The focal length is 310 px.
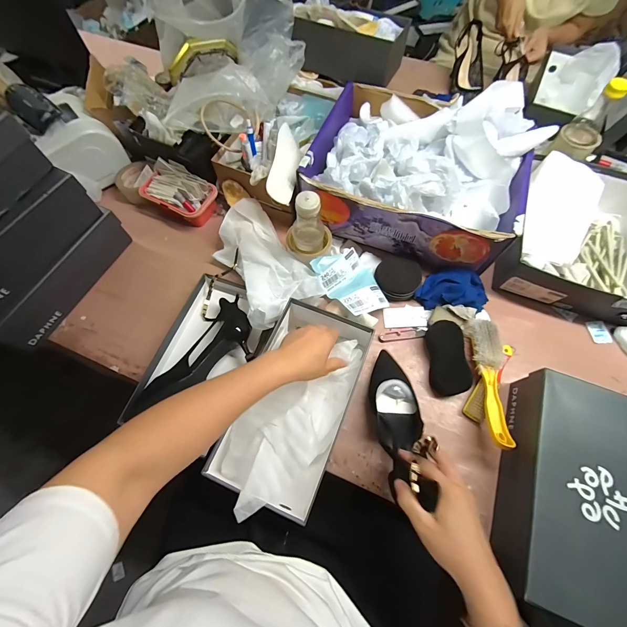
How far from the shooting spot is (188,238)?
705 mm

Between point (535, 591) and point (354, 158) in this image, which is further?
point (354, 158)

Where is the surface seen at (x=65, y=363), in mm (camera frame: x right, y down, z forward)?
(-1153, 234, 1425)

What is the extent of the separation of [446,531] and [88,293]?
2.406 feet

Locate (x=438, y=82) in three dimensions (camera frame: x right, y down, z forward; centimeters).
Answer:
(41.7, -77.1, 102.3)

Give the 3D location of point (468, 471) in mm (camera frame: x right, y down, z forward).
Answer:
(251, 256, 497)

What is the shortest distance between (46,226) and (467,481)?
816 millimetres

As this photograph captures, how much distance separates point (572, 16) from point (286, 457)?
1346 millimetres

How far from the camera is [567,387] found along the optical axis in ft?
1.468

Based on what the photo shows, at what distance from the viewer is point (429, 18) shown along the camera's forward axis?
205.0 cm

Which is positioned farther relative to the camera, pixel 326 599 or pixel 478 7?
pixel 478 7

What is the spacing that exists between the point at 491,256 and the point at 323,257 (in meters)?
0.310

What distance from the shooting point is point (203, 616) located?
227 mm

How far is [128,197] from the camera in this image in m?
0.750

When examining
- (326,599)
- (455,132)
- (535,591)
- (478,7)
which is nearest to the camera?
(326,599)

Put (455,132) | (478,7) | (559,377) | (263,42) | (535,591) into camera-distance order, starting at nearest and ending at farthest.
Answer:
1. (535,591)
2. (559,377)
3. (455,132)
4. (263,42)
5. (478,7)

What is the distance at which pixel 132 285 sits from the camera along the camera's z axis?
0.637m

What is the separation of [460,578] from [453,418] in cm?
25.9

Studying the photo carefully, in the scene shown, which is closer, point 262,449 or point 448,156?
point 262,449

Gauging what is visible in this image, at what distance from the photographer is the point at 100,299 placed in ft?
2.056

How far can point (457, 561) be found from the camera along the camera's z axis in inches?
12.19

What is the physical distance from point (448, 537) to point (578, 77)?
1141 mm

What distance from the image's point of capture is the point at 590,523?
39.0 cm
